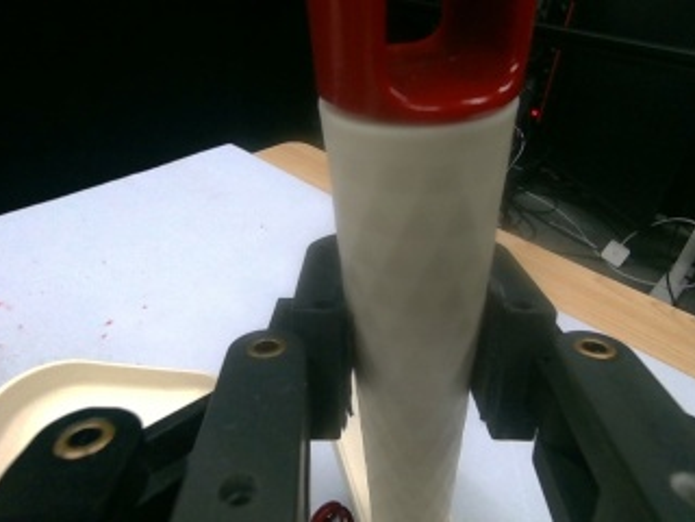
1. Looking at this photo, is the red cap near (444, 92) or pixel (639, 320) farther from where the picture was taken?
That would be pixel (639, 320).
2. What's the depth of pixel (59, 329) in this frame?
Maybe 30.5cm.
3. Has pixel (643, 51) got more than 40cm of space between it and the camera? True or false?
True.
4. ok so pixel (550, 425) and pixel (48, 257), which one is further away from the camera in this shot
Pixel (48, 257) lies farther out.
